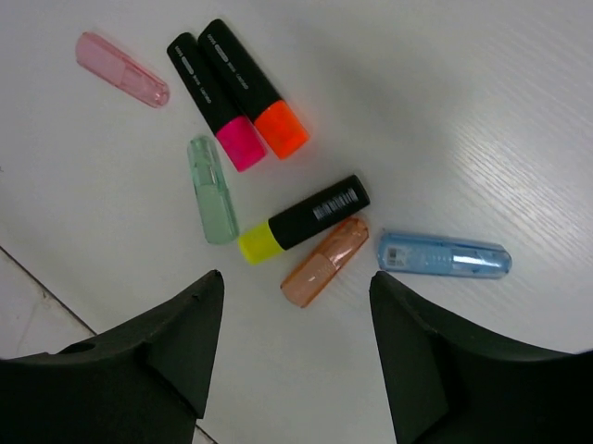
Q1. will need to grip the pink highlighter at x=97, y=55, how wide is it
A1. Just about 2.6cm.

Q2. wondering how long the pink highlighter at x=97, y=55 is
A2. I make the pink highlighter at x=97, y=55 about 8.7cm.

